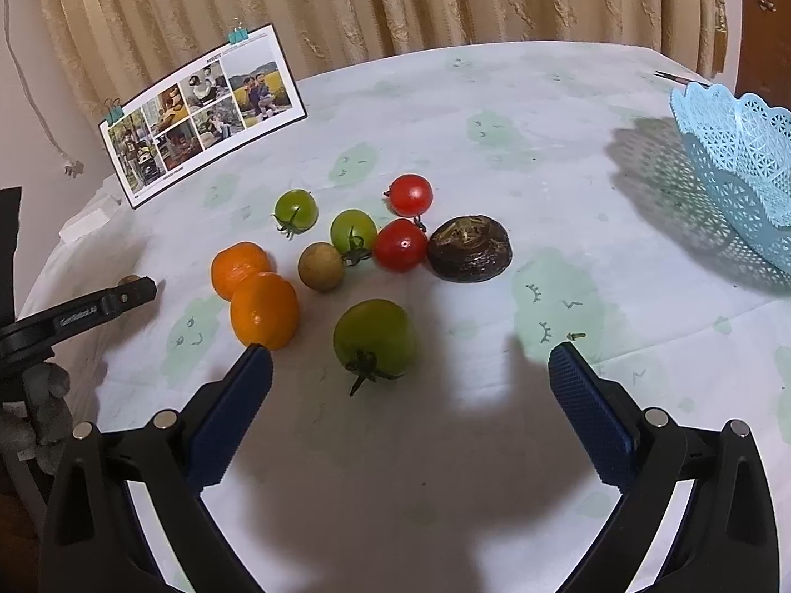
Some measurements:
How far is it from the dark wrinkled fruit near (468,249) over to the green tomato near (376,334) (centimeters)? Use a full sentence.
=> The distance from the dark wrinkled fruit near (468,249) to the green tomato near (376,334) is 6.1 centimeters.
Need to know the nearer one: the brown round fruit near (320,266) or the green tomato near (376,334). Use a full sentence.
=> Of the brown round fruit near (320,266) and the green tomato near (376,334), the one in front from the camera's view is the green tomato.
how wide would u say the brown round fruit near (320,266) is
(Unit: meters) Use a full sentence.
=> Side to side, the width of the brown round fruit near (320,266) is about 0.025 meters.
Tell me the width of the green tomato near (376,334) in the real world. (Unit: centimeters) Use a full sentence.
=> The green tomato near (376,334) measures 3.3 centimeters across.
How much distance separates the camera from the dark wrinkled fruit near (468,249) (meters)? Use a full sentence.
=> The distance from the camera to the dark wrinkled fruit near (468,249) is 0.160 meters.
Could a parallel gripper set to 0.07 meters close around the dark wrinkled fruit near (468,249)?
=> yes
